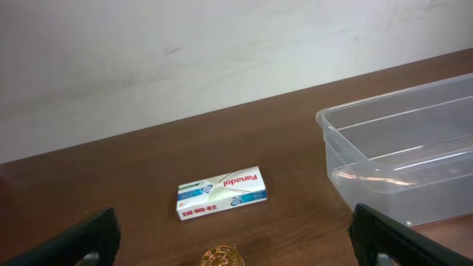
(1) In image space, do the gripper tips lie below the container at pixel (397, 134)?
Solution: yes
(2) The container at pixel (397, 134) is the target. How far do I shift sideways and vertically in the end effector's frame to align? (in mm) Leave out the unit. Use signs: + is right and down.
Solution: [224, 74]
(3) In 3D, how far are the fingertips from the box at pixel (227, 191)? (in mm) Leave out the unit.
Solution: 236
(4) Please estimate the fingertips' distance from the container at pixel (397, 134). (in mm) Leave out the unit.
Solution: 328
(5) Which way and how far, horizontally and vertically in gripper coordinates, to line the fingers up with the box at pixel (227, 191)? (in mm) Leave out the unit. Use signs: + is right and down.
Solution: [-14, 143]
